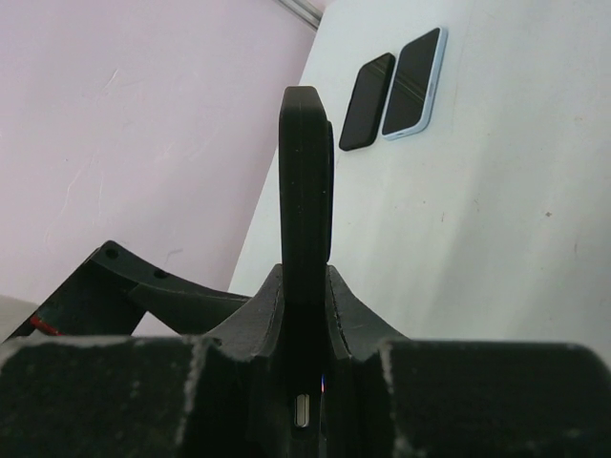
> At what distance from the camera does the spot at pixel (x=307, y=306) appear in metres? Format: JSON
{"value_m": 0.101}
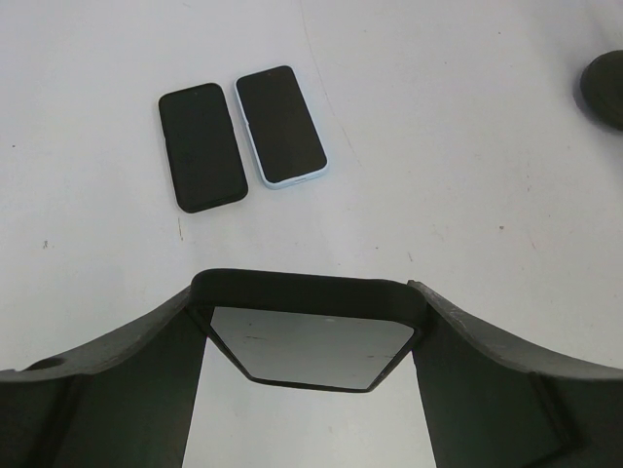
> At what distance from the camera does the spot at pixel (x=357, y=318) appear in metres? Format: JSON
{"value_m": 0.109}
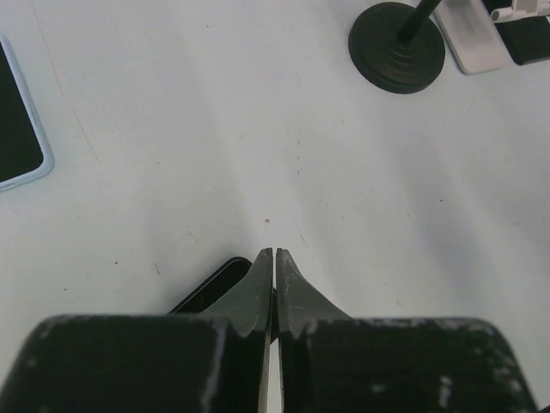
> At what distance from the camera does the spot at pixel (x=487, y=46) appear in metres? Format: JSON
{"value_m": 0.403}
